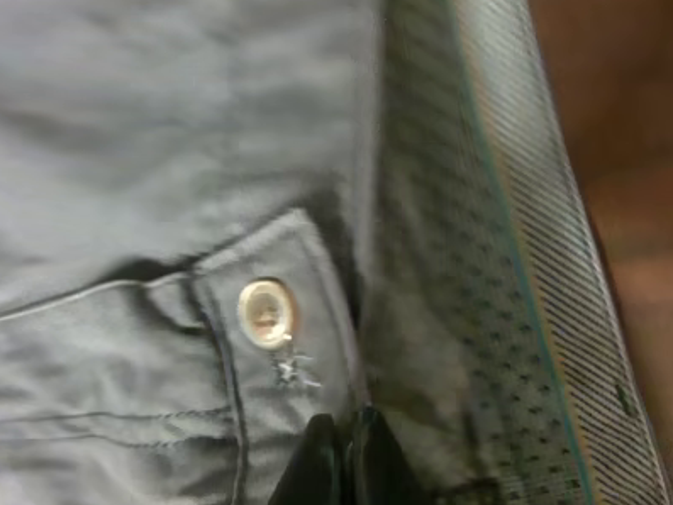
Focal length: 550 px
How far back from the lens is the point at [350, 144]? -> Depth: 16.9 cm.
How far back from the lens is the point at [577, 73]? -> Depth: 15.1 cm.
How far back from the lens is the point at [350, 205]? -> Depth: 17.0 cm.
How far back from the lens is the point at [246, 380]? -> Depth: 18.2 cm.
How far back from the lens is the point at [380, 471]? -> Depth: 7.0 cm.
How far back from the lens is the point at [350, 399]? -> Depth: 17.0 cm.
